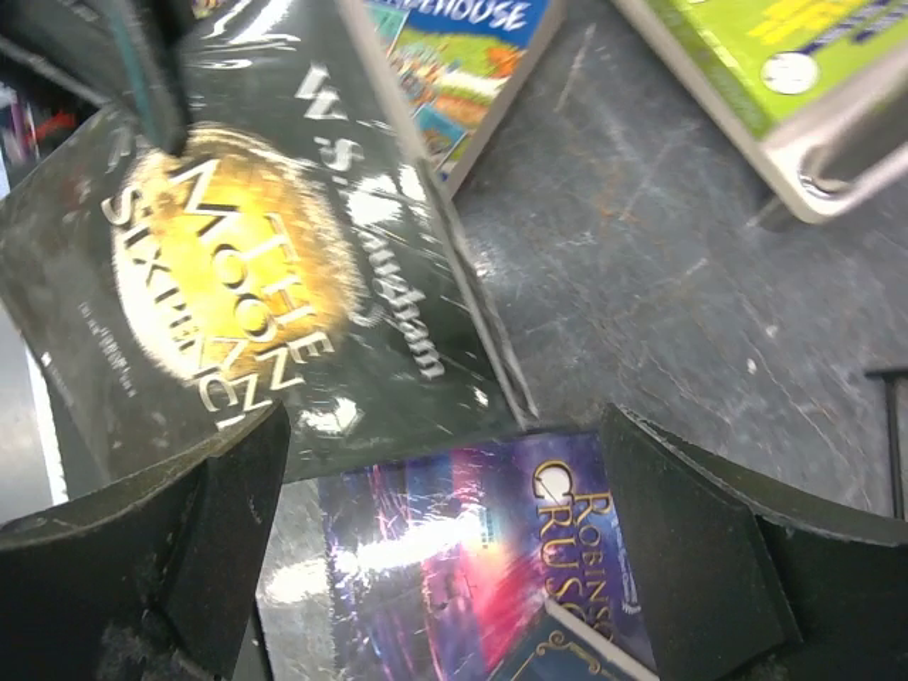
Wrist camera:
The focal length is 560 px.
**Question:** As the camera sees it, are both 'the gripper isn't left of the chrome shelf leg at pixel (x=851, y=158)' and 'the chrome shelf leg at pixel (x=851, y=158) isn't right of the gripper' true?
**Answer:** no

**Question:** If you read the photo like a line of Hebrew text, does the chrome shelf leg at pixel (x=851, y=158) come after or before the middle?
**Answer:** before

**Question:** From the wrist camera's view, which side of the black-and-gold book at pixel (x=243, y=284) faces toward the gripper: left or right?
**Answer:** right

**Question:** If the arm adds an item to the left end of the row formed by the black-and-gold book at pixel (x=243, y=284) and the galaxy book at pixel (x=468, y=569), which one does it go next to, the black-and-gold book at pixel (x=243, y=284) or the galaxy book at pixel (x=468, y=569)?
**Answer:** the black-and-gold book

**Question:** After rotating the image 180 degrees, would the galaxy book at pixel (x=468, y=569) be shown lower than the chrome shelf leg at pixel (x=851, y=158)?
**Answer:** no

